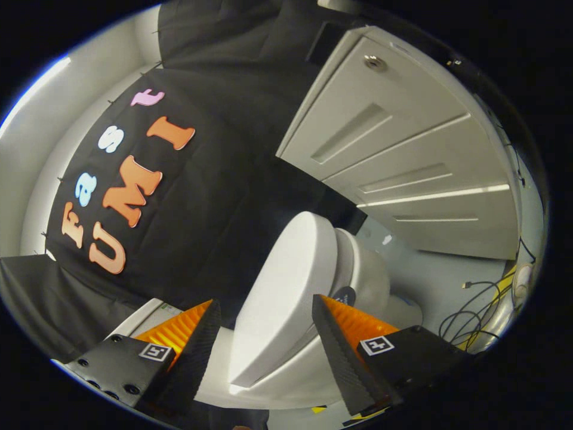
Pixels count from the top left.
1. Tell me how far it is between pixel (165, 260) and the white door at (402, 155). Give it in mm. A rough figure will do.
1354 mm
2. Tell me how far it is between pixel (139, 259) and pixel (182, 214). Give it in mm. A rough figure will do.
517 mm
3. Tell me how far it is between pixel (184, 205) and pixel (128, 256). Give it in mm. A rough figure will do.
628 mm
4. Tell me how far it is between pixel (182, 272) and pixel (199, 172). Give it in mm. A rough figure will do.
754 mm
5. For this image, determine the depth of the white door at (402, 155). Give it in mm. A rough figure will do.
266 mm
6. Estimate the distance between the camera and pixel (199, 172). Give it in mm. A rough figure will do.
1069 mm
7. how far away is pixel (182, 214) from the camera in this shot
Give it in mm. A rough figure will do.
1073 mm
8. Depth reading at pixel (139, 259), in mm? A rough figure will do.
1034 mm
